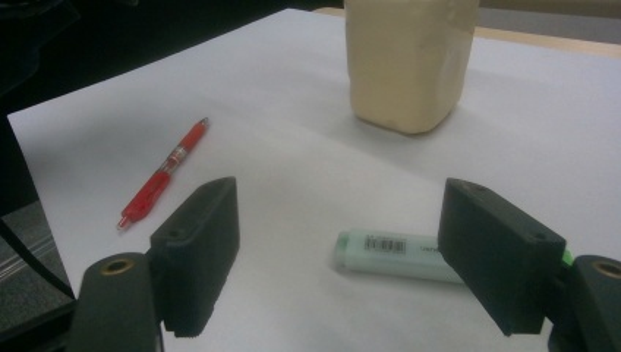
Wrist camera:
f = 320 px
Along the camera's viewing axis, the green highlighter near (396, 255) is 17 cm out.
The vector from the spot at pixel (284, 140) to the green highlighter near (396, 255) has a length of 16 cm.
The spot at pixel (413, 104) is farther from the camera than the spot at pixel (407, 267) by 8 cm.
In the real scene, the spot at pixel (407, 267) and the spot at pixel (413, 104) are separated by 14 cm, point to point.
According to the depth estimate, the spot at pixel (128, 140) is 34 cm from the camera.
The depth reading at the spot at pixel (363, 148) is 27 cm.
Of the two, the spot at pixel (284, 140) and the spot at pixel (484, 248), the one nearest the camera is the spot at pixel (484, 248).
